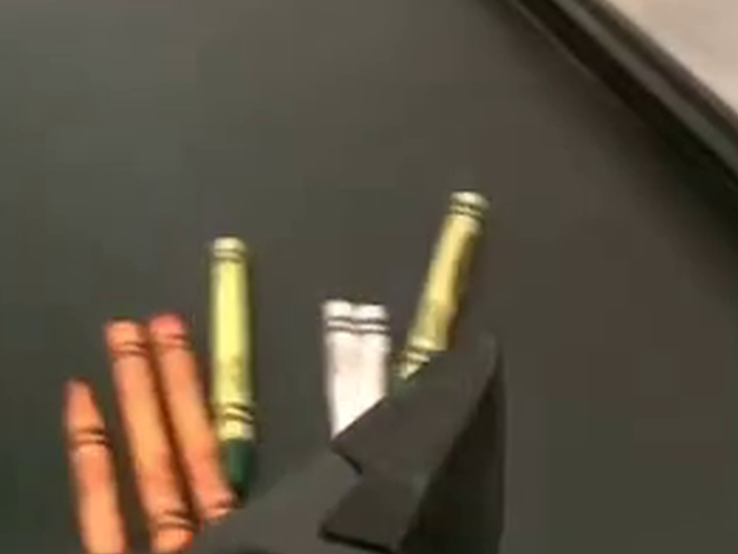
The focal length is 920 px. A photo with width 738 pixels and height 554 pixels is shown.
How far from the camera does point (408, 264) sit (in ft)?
1.012

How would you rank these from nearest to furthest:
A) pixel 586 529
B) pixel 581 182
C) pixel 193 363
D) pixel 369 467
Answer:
pixel 369 467
pixel 586 529
pixel 193 363
pixel 581 182

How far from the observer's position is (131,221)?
0.342 meters

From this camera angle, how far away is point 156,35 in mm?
419

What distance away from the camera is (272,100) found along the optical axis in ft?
1.238

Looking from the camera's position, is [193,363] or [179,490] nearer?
[179,490]

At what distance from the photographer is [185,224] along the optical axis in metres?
0.337

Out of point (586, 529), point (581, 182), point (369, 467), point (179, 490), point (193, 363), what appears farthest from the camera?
point (581, 182)

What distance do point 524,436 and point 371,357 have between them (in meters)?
0.052

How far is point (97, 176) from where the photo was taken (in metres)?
0.361

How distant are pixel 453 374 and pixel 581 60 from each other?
0.973 ft

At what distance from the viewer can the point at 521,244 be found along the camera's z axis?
306 mm

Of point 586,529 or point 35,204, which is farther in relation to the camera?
point 35,204

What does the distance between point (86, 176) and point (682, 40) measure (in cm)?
156.5

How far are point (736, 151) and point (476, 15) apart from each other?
144mm

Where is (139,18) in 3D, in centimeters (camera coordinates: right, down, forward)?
(-10.0, -11.6, 42.9)

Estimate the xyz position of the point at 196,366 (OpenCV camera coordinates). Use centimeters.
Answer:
(-5.1, 2.7, 29.6)

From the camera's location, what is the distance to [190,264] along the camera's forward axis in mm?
324

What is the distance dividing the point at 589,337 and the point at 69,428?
0.497 ft

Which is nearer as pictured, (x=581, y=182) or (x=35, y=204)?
(x=581, y=182)

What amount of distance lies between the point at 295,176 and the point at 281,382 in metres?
0.090

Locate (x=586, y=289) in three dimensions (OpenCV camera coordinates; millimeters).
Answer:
(70, 4, 290)

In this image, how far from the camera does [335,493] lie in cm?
7.0
